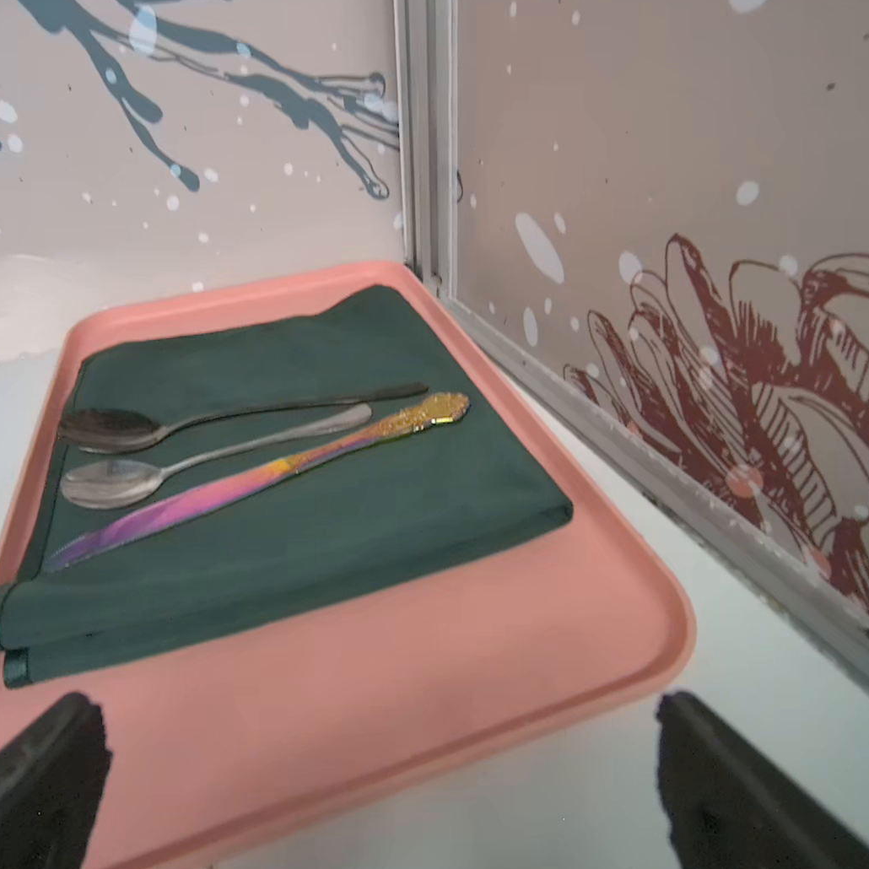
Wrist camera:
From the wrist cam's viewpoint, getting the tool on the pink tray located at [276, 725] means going down.
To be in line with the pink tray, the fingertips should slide 0.033 m left.
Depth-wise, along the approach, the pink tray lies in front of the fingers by 0.067 m.
